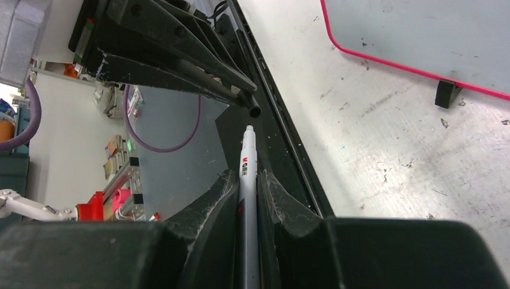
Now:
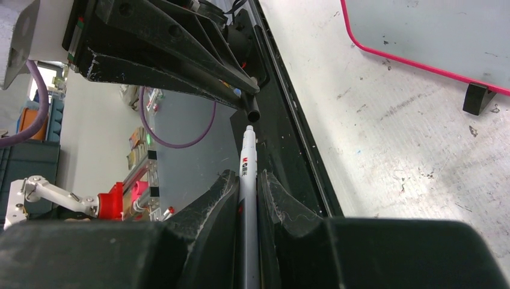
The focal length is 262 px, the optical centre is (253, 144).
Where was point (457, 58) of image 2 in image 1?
[428, 58]
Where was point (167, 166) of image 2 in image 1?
[151, 172]
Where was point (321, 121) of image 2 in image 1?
[306, 120]
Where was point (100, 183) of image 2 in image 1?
[75, 194]
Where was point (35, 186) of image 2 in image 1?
[5, 200]
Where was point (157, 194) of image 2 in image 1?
[141, 201]
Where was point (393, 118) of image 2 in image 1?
[373, 114]
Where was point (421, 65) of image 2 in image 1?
[396, 65]
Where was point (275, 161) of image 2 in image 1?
[262, 161]
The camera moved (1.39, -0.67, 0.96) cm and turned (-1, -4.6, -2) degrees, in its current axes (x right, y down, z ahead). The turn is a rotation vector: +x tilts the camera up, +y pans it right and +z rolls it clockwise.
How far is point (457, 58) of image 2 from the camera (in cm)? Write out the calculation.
In image 1: (428, 58)
Lens distortion: small
Corrected for the turn = (428, 58) rotated by (1, 4.6, 2) degrees = (465, 54)
Parallax in x = 465 - 457 = 8 px, too small to triangulate
Depth by eye: about 22.0 cm
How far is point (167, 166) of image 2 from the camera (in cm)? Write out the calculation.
In image 1: (151, 172)
Lens distortion: small
Corrected for the turn = (151, 172) rotated by (1, 4.6, 2) degrees = (174, 164)
Parallax in x = 174 - 167 = 7 px, too small to triangulate
Depth by eye: about 74.3 cm
